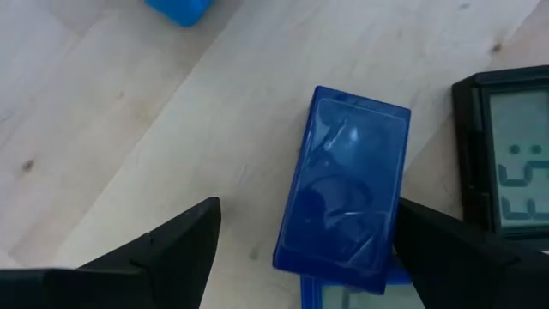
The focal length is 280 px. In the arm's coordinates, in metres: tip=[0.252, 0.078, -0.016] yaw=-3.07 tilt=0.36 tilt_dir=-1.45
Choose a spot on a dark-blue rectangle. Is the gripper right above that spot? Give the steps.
Dark-blue rectangle: pixel (345, 189)
Spot straight below the gripper: (302, 205)
Offset right in the picture ≈ 0.012 m
Offset up in the picture ≈ 0.009 m
Picture right, in the arm's axes = (cos(yaw), sin(yaw)) = (cos(-3.07), sin(-3.07)) = (-0.997, -0.072)
Picture up, in the arm's axes = (-sin(yaw), cos(yaw)) = (0.072, -0.997)
Move = offset right * picture right + offset up * picture up = 0.012 * (-0.997, -0.072) + 0.009 * (0.072, -0.997) = (-0.011, -0.010) m
New position = tip + move = (0.252, 0.078) + (-0.011, -0.010) = (0.241, 0.068) m
Distance to move = sqrt((-0.011)^2 + (-0.010)^2) = 0.015 m
Lined up (within 0.02 m)? 0.015 < 0.02, so yes
